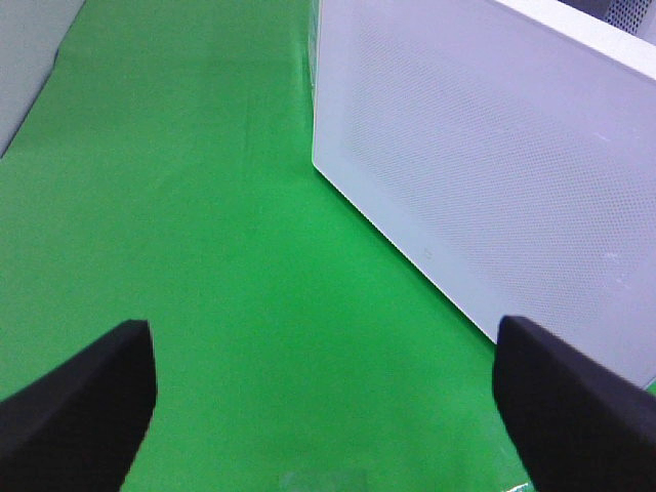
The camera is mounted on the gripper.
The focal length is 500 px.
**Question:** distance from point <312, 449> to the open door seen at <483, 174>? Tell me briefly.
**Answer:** Looks like 21.6 centimeters.

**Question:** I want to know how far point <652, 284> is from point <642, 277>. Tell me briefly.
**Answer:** Best guess: 0.6 centimeters.

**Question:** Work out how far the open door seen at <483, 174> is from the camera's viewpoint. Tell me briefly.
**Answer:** Around 33.0 centimeters.

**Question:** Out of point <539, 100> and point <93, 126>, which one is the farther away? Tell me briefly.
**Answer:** Point <93, 126>.

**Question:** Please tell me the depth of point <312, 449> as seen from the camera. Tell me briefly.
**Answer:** I'd say 34.3 centimeters.

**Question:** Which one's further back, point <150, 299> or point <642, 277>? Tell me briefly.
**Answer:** It would be point <150, 299>.

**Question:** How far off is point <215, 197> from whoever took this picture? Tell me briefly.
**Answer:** It's about 50.0 centimeters away.

